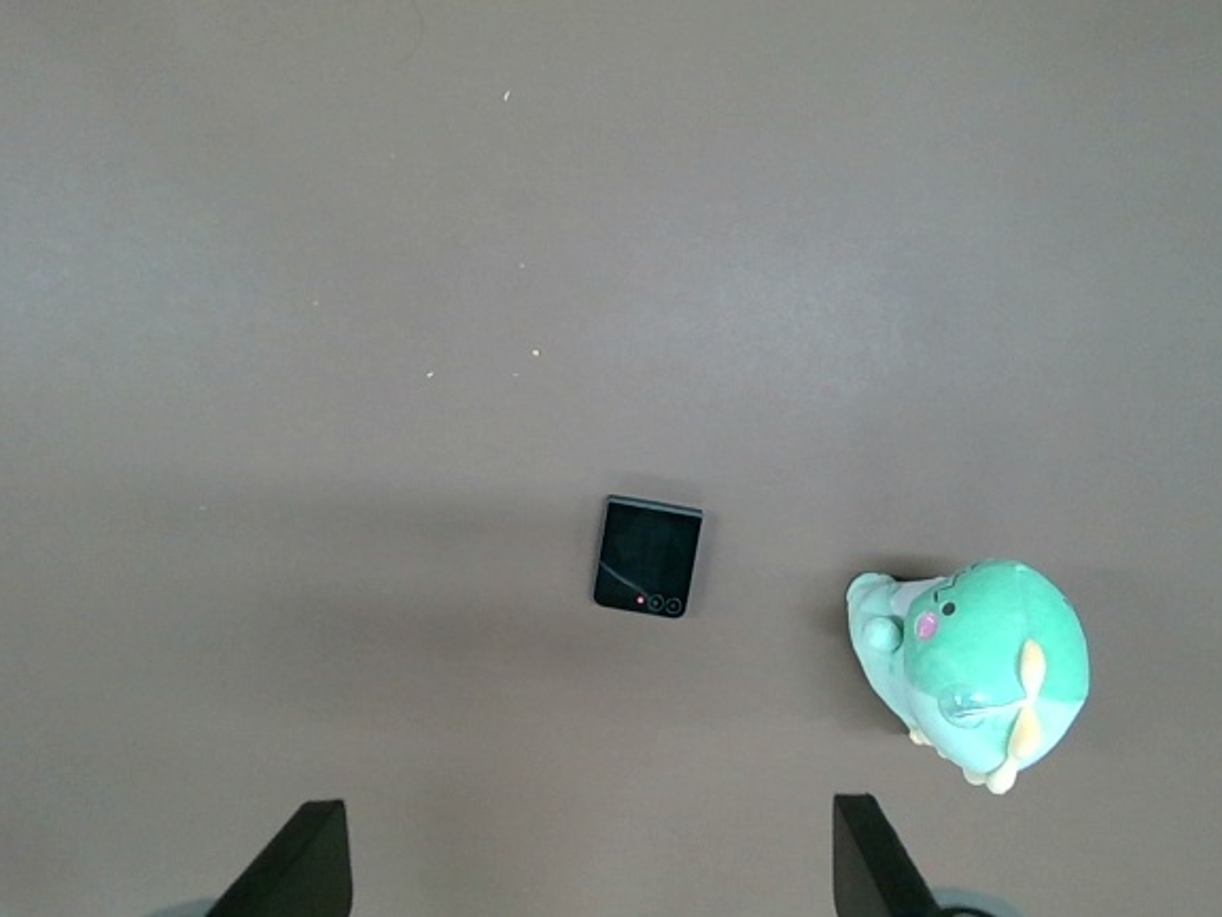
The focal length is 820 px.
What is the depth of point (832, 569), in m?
0.624
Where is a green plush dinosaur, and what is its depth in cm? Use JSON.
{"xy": [976, 667], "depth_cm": 45.4}
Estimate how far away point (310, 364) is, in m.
0.612
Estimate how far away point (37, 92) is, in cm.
59.0
